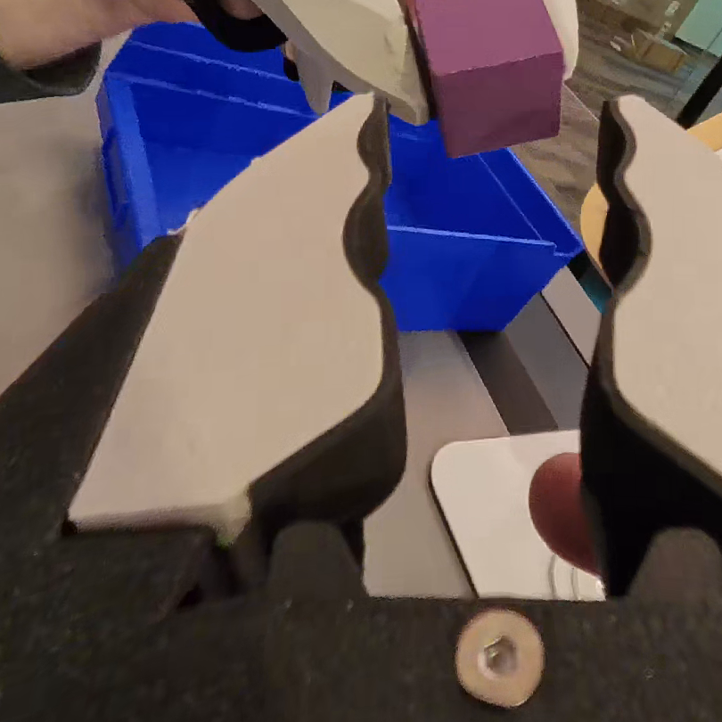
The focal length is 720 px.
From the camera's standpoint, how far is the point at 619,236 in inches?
3.77

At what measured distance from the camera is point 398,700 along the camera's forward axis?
55 millimetres

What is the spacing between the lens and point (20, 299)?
42.0 centimetres

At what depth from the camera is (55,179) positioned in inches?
19.20

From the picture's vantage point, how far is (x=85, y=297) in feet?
1.434

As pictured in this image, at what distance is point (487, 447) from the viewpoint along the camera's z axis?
0.479 m

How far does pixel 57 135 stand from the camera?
515mm
